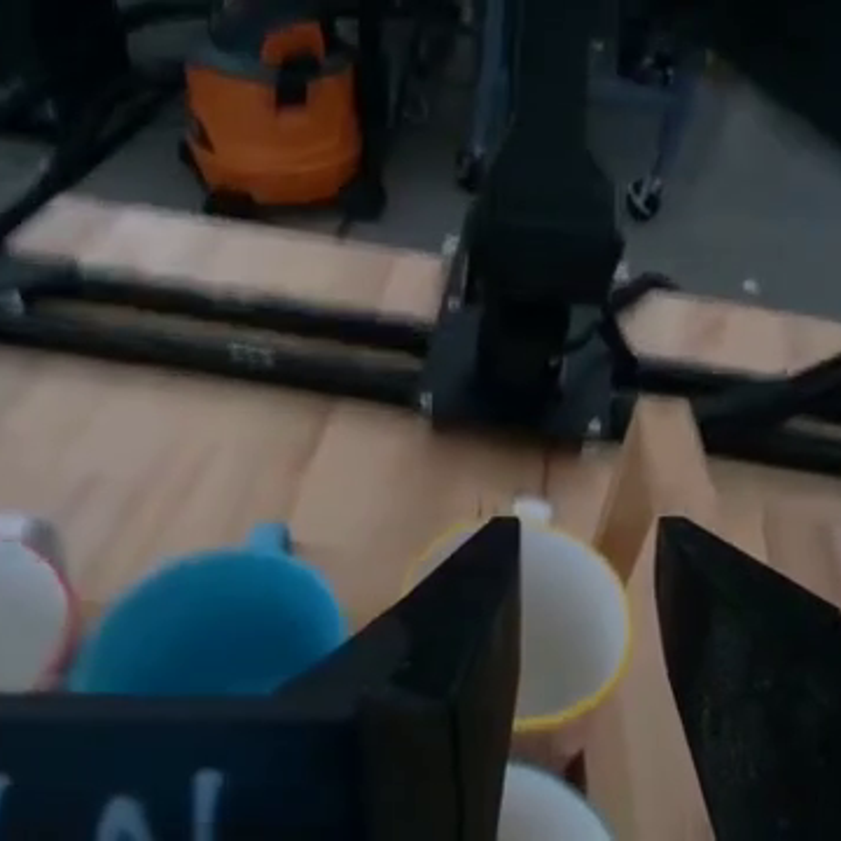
Operator: What is the depth gap between the gripper fingertips and the blue mug near [227, 622], along the approach direction only, in inches? No need to be exact. Tell me briefly.
Robot: Approx. 5 in.
Operator: Where is the blue mug near [227, 622] left-right relative to the gripper fingers, and how far, in inches? No need to be exact. Tell me briefly.
Robot: Close to 5 in left.
Operator: Robot, how far forward along the tool axis is the yellow-patterned white mug near [575, 603] from your fingertips, in inches? No need to be exact. Tell me briefly.
Robot: Roughly 6 in ahead of the tips.
Operator: Gripper-frame vertical error to the blue mug near [227, 622], in inches? No need to be exact. Tell me briefly.
Robot: That's 4 in down, gripper frame.
Operator: Quick one: in the hand's frame, is the yellow-patterned white mug near [575, 603] up or down from the tool line, and how far, in inches? No need to be exact. Tell me briefly.
Robot: That's 4 in down, gripper frame.
